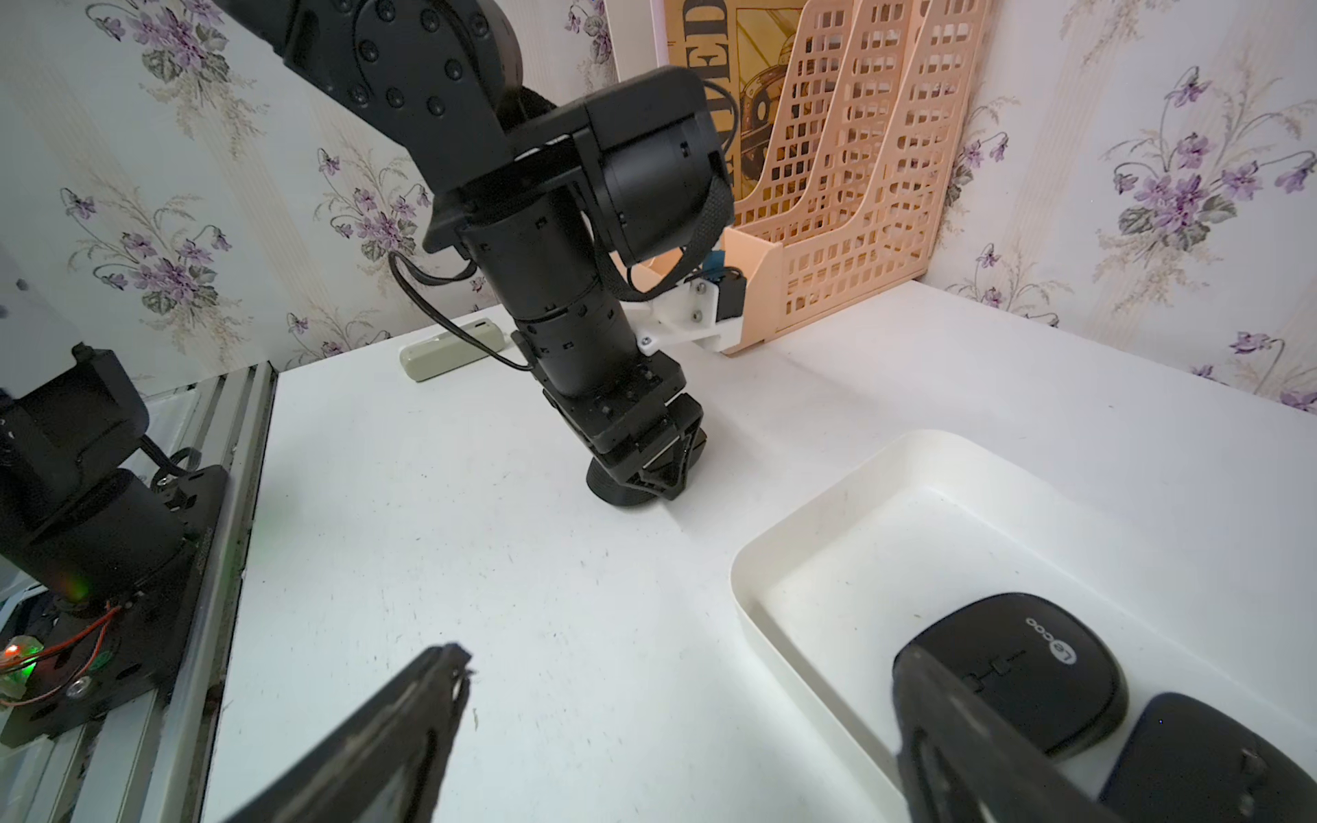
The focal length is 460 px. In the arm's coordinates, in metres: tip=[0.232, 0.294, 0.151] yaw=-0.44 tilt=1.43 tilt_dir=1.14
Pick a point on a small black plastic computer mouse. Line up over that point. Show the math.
Small black plastic computer mouse: pixel (1017, 647)
Spot straight below the gripper: below the picture
Gap right in the picture ≈ 0.150 m
Gap up in the picture ≈ 0.066 m
Picture right, in the arm's axes = (cos(yaw), sin(yaw)) = (cos(-0.44), sin(-0.44)) = (0.905, -0.426)
Picture up, in the arm's axes = (-sin(yaw), cos(yaw)) = (0.426, 0.905)
Move = gap right × picture right + gap up × picture up = 0.150 × (0.905, -0.426) + 0.066 × (0.426, 0.905) = (0.164, -0.004) m
Goal = tip + move = (0.232, 0.294) + (0.164, -0.004) = (0.396, 0.290) m
Length of the move = √(0.164² + (-0.004)²) = 0.164 m
Lined up before the move (within 0.02 m)? 0.164 ≥ 0.02, so no
